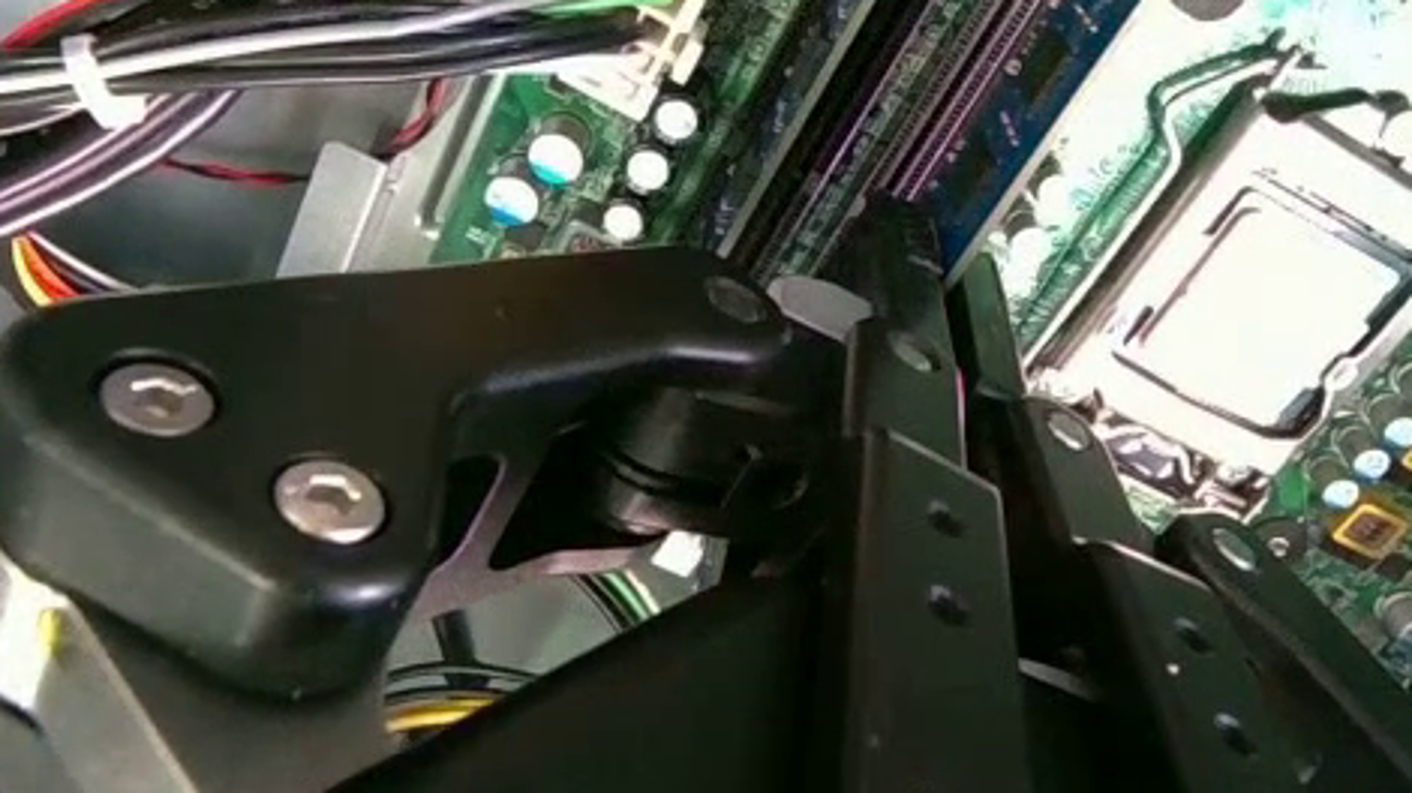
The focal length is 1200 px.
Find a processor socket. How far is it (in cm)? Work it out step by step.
Pixel: (1299, 250)
Endpoints: (1139, 421), (1380, 154)
Apparent span = sqrt((1380 - 1139)**2 + (421 - 154)**2) = 360 px
Physical span ~ 5.5 cm
Distance from the camera = focal length * physical span / apparent span = 1200 * 5.5 / 360 = 18.3 cm
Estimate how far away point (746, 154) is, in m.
0.163
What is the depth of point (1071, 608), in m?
0.105
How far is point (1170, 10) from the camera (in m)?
0.166
